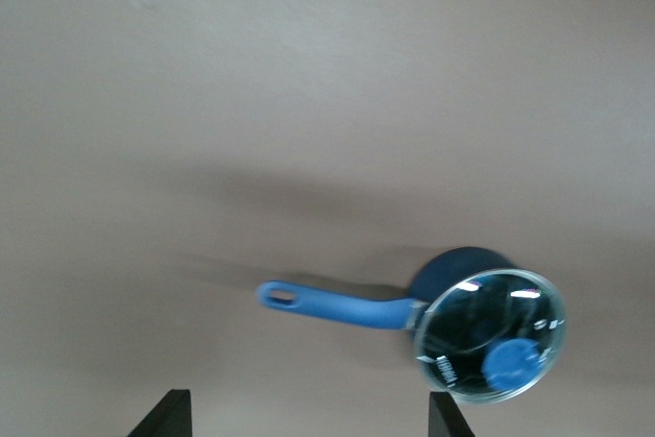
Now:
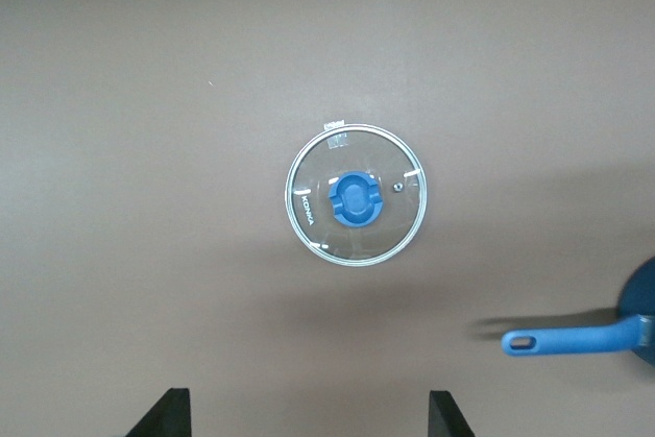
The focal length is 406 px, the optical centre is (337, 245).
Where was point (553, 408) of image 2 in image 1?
[322, 370]
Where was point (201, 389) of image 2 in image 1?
out of view
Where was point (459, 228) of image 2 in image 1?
[272, 161]
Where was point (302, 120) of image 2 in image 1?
out of view
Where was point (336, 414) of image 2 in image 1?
[88, 328]
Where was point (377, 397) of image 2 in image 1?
[140, 320]
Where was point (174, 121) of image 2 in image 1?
out of view
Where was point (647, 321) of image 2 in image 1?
[418, 307]
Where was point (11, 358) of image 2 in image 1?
out of view
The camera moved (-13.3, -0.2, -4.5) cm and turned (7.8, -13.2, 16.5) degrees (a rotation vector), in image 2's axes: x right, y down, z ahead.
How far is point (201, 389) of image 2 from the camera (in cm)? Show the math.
Same point in image 1: out of view, so can't triangulate
Depth by eye ~ 55.3 cm
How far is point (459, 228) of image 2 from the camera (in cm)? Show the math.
Same point in image 1: (272, 161)
Lens distortion: small
With the camera's turn undone = (272, 161) rotated by (-7.8, 13.2, -16.5) degrees = (353, 226)
Disparity in x = 353 - 459 = -106 px
Pixels from centre = 353 - 337 = 16 px
Depth = (focal length * move right - pixels from centre * move ahead) / disparity = (406 * (-13.3) - 16 * (-4.5)) / (-106) = (-5399.8 - (-72)) / (-106) = -5327.8 / (-106) = 50.3 cm
